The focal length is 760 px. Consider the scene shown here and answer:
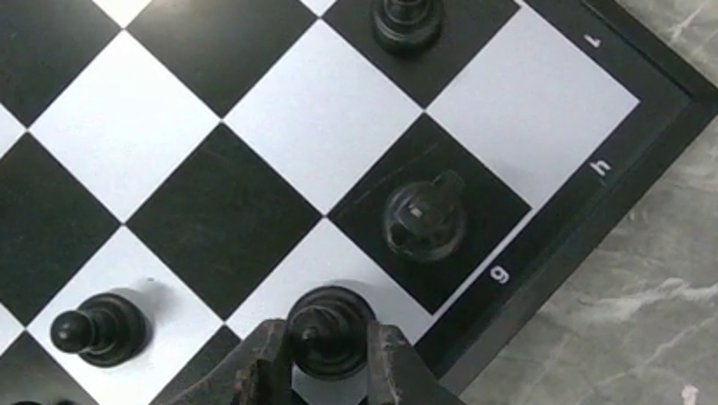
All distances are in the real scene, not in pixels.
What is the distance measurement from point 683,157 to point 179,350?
124mm

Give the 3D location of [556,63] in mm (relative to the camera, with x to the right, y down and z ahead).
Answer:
(43, -30, 166)

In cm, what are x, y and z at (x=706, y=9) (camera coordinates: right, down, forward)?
(8.3, -4.6, 18.3)

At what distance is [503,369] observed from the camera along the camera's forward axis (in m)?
0.173

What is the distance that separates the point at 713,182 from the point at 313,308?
9.8cm

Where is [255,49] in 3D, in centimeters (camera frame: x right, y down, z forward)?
(-2.3, -3.4, 17.1)

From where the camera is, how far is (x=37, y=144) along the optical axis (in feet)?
0.561

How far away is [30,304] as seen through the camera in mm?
165

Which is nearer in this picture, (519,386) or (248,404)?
(248,404)

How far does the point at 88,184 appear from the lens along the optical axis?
16.9 centimetres

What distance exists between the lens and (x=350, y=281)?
0.162m

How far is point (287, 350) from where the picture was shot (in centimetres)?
15.2

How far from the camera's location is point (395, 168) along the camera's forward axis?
0.541 feet

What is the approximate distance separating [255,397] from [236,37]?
92mm

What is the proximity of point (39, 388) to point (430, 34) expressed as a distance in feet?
0.375

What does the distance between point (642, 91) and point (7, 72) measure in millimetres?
141

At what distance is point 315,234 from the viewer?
16.4 cm

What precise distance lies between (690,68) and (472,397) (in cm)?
8.7

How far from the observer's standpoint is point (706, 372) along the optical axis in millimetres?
170

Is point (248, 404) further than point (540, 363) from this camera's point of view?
No

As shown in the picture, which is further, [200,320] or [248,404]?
[200,320]
